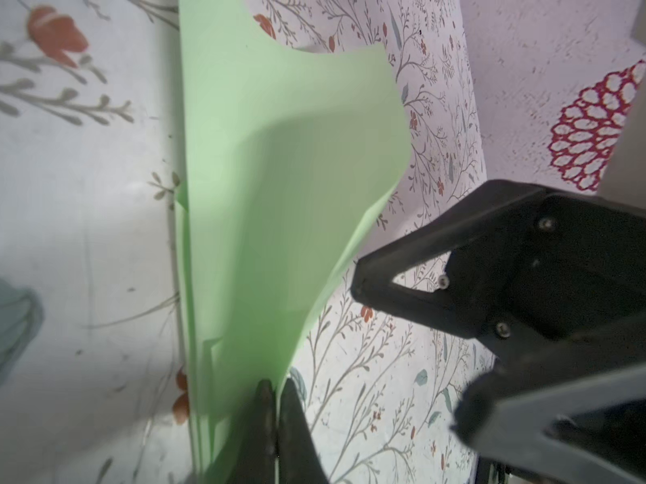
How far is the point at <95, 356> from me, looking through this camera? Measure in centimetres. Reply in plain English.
Seen from the camera, the point at <95, 356> lies at a depth of 5.7 centimetres.
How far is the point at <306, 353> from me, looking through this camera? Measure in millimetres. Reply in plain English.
The distance between the lens and the point at <306, 353> is 118 millimetres.
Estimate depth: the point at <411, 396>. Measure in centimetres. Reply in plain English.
Looking through the camera, the point at <411, 396> is about 20.1 centimetres away.
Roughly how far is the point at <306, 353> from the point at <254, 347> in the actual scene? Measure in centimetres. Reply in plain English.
The segment joining the point at <306, 353> and the point at <254, 347> has a length of 3.1 centimetres.
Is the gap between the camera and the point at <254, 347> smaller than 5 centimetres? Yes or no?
no
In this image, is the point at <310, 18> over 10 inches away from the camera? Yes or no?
no
